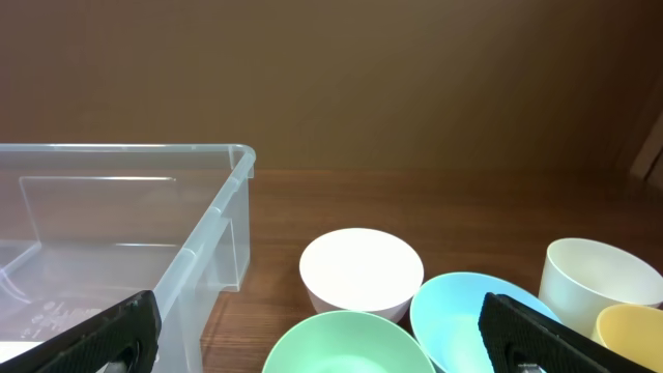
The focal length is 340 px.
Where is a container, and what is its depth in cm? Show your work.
Pixel: (344, 341)
Edge pixels: (278, 341), (415, 341)
Size in pixels = 415 - 278 = 137 px
True size: about 10.3 cm
Depth = focal length * true size / size in pixels = 340 * 10.3 / 137 = 25.6 cm
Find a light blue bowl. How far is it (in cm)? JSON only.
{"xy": [445, 309], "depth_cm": 31.6}
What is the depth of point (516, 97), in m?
0.578
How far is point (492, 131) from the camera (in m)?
0.606
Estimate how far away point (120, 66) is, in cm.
56.2
